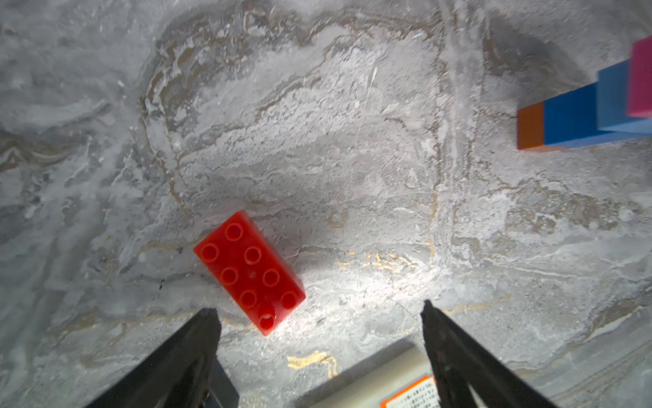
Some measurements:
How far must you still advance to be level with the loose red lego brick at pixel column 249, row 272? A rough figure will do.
3 cm.
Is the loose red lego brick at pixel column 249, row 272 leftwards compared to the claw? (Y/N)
Y.
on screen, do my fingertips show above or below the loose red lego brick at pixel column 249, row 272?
Below.
